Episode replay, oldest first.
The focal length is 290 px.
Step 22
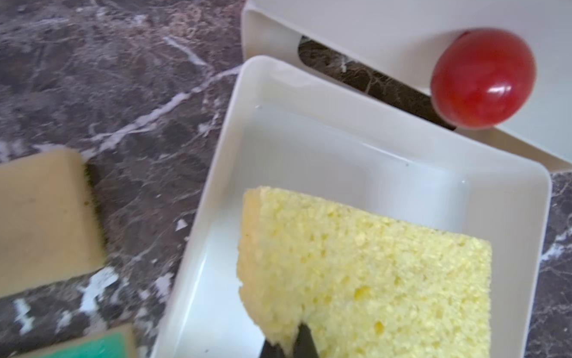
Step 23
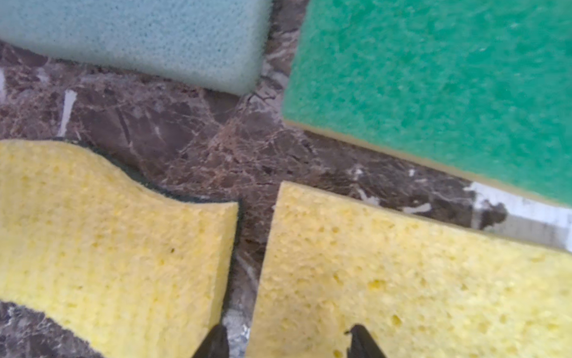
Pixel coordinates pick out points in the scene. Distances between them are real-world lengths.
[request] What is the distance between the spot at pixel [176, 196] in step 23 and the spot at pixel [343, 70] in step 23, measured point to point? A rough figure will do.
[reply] about 4 in
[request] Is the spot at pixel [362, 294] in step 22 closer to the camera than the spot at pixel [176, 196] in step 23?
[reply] yes
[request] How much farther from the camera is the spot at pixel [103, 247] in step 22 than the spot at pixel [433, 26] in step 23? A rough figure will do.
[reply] 3 in
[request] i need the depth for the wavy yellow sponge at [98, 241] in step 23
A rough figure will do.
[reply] about 5 in
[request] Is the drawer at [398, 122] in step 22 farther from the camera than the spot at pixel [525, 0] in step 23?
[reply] yes
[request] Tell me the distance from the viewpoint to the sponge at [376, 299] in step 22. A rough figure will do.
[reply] about 4 in
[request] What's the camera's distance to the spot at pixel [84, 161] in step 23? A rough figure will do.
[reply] about 5 in
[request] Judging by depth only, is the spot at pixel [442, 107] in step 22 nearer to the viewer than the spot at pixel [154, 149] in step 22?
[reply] yes
